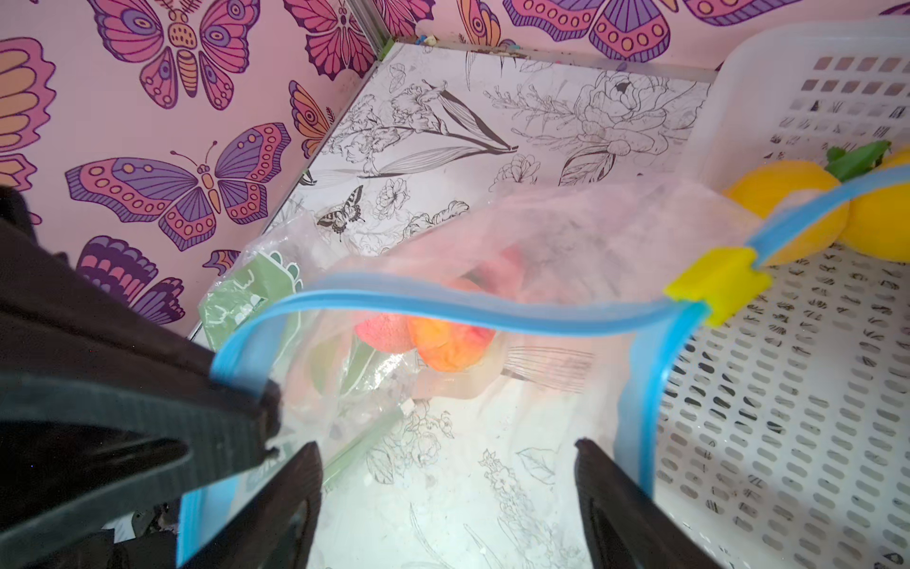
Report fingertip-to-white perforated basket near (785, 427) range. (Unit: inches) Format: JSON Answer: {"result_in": 11.0}
